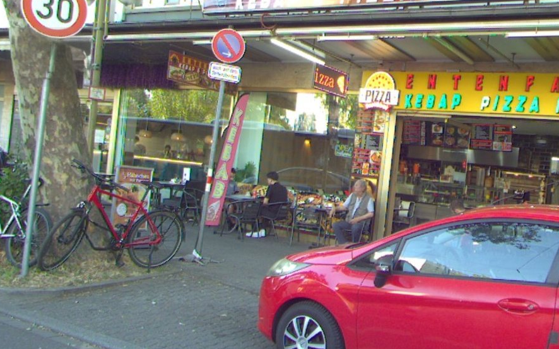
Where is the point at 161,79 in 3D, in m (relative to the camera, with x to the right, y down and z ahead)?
(-2.56, -2.03, 14.45)

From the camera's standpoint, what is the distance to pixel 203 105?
1859 cm

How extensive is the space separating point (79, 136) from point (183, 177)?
813cm

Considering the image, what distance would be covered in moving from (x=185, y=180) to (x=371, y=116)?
459 centimetres

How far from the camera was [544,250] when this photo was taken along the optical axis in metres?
3.88

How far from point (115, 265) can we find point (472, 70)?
20.3 ft

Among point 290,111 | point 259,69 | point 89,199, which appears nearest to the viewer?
point 89,199

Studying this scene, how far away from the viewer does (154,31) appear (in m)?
11.9

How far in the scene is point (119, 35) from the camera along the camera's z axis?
40.2 feet

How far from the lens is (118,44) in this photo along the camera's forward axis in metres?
12.6

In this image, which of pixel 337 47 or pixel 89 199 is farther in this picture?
pixel 337 47

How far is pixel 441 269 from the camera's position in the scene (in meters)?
4.19

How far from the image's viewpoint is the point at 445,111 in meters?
10.2

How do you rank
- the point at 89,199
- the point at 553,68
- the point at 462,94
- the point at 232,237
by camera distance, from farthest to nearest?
the point at 232,237 → the point at 462,94 → the point at 553,68 → the point at 89,199

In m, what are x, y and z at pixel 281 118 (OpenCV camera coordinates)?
(0.08, -1.17, 13.63)

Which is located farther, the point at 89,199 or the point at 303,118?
the point at 303,118

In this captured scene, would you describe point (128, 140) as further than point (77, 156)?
Yes

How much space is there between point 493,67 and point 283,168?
547 centimetres

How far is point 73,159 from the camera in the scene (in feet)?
24.4

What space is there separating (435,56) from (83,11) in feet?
18.4

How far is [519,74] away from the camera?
943cm

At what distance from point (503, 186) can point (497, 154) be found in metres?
1.60

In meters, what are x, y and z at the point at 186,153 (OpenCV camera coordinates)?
(-2.84, -0.64, 20.19)
